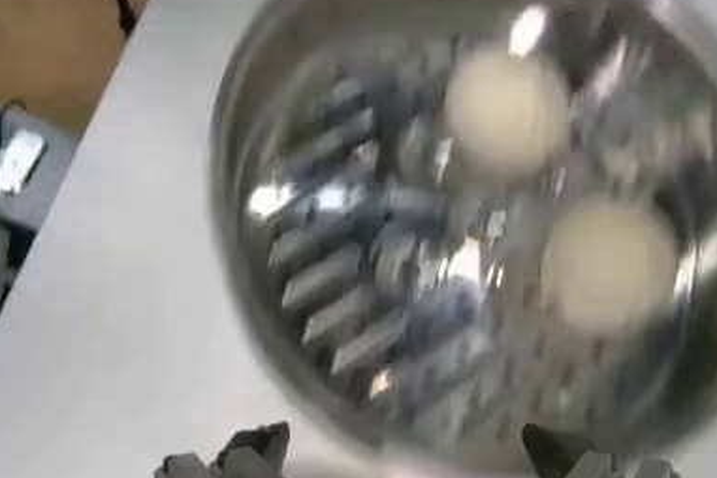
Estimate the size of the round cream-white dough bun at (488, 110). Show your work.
True size ≈ 7.4 cm
Edge pixels: (444, 104), (567, 122)
Size in pixels = sqrt((567 - 444)^2 + (122 - 104)^2) = 124 px
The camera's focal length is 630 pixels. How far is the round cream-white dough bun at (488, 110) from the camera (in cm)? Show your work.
Distance from the camera = focal length * true size / size in pixels = 630 * 7.4 / 124 = 37.6 cm
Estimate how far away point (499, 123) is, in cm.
36.0
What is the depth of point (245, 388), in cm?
46.9
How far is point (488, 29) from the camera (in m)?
0.400
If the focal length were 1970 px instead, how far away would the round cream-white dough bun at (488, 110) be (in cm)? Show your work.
Distance from the camera = focal length * true size / size in pixels = 1970 * 7.4 / 124 = 117.6 cm
